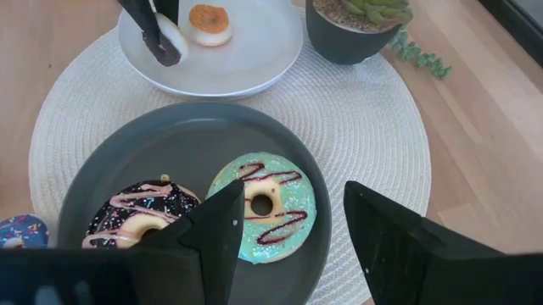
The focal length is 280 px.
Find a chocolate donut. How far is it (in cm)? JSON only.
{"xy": [149, 204], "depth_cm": 18.7}
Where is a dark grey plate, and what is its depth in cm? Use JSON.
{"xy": [180, 142], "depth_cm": 24.4}
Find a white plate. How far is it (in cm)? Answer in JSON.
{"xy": [225, 72], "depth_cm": 29.0}
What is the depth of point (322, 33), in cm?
28.0
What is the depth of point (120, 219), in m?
0.182
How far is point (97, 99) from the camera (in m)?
0.262
